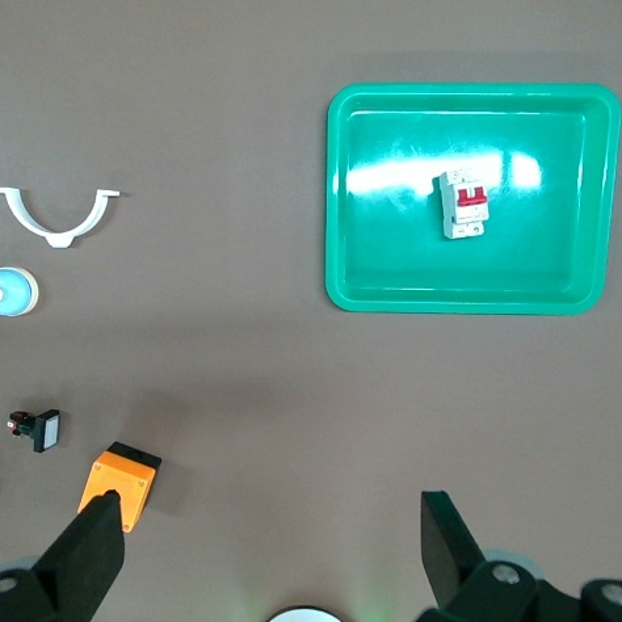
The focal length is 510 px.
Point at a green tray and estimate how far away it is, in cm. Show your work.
Pixel: (539, 143)
Edge pixels: (328, 195), (612, 200)
Apparent span = √((612 - 328)² + (200 - 195)²) = 284 px
Physical span ≈ 33.1 cm
Depth = focal length × physical span / apparent span = 510 × 33.1 / 284 = 59.4 cm
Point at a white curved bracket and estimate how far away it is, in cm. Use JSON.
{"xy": [58, 239], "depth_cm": 63.1}
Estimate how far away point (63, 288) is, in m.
0.657
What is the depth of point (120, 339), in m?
0.664
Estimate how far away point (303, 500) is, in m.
0.688
